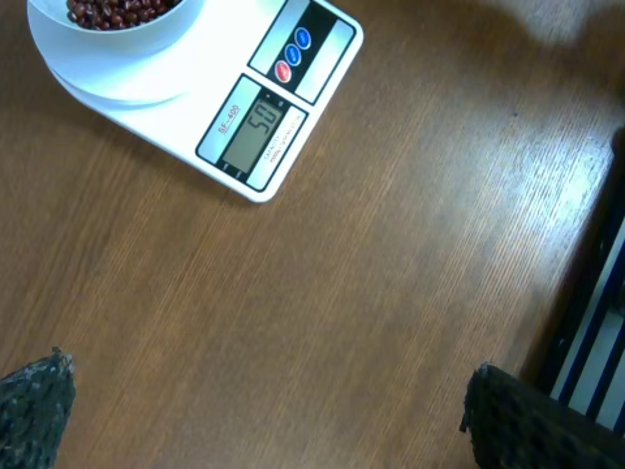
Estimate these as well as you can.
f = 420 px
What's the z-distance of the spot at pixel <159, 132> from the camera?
Looking through the camera, the spot at pixel <159, 132> is about 28.4 centimetres away.
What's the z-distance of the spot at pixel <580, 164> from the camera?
Looking through the camera, the spot at pixel <580, 164> is about 33.3 centimetres away.
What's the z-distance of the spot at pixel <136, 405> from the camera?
Looking through the camera, the spot at pixel <136, 405> is about 28.7 centimetres away.
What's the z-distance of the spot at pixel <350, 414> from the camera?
Looking through the camera, the spot at pixel <350, 414> is about 29.9 centimetres away.
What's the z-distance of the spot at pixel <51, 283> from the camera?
Looking through the camera, the spot at pixel <51, 283> is about 29.0 centimetres away.
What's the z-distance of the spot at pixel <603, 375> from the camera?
Looking through the camera, the spot at pixel <603, 375> is about 30.4 centimetres away.
